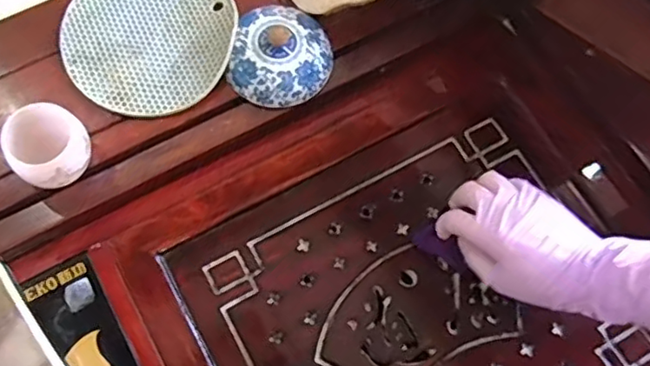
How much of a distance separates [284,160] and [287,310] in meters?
0.14

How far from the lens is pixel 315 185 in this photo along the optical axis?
0.56 m

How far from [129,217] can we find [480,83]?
0.36 metres

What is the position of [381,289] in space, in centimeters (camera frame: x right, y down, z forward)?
(4.8, 9.4, 53.1)

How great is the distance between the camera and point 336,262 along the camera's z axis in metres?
0.53

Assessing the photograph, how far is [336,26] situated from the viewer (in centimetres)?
63.0

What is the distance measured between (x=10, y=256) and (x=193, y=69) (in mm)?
226

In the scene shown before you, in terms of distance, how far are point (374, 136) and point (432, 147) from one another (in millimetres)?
55

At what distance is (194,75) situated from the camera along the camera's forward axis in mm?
536

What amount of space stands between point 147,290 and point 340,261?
16.9cm

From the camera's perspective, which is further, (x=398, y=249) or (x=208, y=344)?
(x=398, y=249)

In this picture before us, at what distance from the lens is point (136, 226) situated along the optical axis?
51.7 centimetres

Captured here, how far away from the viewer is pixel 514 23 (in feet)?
2.02

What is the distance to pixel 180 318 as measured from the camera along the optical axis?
49.7cm

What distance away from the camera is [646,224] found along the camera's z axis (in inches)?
21.95

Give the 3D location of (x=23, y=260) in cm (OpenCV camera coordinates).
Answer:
(-25.5, 6.6, 49.0)

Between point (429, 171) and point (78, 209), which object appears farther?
point (429, 171)

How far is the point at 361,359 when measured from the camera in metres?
0.51

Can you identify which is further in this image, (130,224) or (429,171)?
(429,171)

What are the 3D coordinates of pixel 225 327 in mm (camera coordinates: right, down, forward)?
(-84, 122, 502)

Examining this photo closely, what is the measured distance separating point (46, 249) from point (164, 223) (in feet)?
0.34
